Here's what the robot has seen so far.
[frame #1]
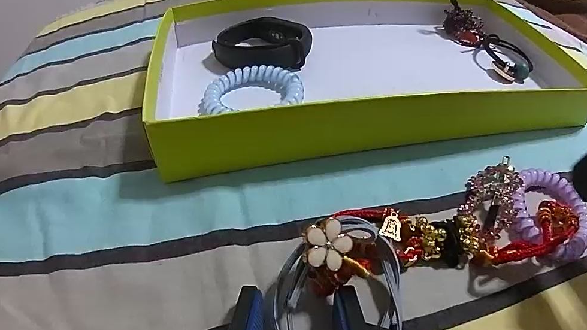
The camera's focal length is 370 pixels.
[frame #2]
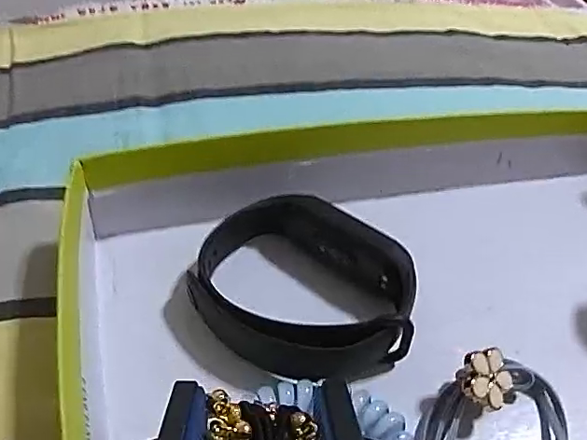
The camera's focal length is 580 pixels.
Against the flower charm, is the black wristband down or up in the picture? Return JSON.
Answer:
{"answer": "up"}
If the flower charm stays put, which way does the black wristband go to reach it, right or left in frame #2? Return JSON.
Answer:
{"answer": "right"}
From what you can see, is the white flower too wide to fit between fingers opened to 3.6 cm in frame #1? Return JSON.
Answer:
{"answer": false}
